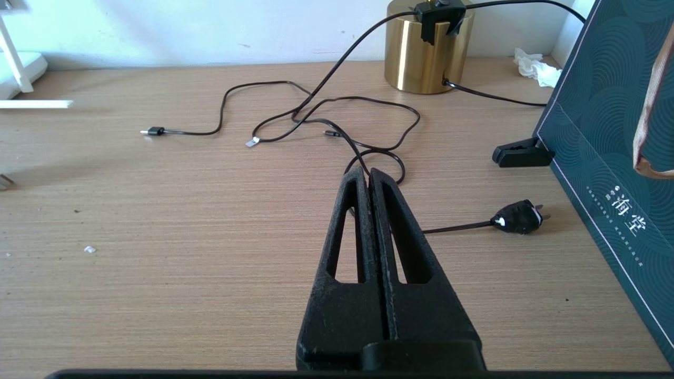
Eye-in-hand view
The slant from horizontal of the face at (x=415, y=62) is 88 degrees.
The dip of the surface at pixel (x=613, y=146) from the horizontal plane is 90 degrees.
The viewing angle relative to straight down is 43 degrees.
